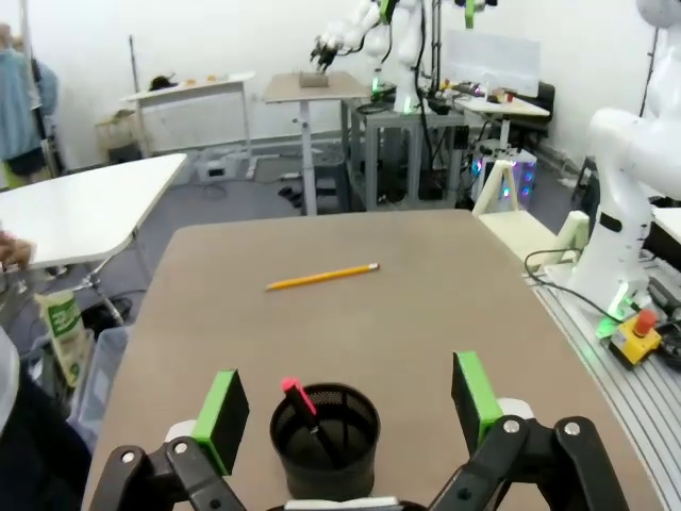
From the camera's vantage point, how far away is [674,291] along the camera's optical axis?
71.5cm

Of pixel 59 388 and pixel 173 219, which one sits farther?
pixel 173 219

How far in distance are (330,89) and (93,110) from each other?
288.3 centimetres

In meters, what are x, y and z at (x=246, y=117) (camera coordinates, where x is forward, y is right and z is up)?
(3.560, -0.967, 1.429)

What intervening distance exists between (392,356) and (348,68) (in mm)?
3486

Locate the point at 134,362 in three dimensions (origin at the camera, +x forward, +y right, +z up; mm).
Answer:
(440, -272, -130)

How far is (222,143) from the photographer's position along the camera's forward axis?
376.3cm

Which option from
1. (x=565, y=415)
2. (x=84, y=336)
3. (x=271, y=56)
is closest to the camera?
(x=565, y=415)

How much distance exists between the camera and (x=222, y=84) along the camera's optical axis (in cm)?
292.5

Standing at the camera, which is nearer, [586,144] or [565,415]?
[565,415]

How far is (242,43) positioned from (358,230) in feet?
11.149

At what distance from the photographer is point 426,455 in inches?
13.69

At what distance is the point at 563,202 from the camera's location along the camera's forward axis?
2.895 m

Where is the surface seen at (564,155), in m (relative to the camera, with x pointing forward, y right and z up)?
(3.236, 2.139, 1.031)

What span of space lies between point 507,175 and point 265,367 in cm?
104.5

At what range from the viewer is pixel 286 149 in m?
3.935

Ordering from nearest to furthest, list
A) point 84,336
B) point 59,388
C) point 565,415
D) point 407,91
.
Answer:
1. point 565,415
2. point 59,388
3. point 84,336
4. point 407,91

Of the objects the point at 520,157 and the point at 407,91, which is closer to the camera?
the point at 407,91

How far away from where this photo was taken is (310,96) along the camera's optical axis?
6.283 ft

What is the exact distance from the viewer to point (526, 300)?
539 millimetres

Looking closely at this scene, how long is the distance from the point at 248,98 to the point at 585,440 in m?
4.003

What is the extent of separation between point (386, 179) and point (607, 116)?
2.023m

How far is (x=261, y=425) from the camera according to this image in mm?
378
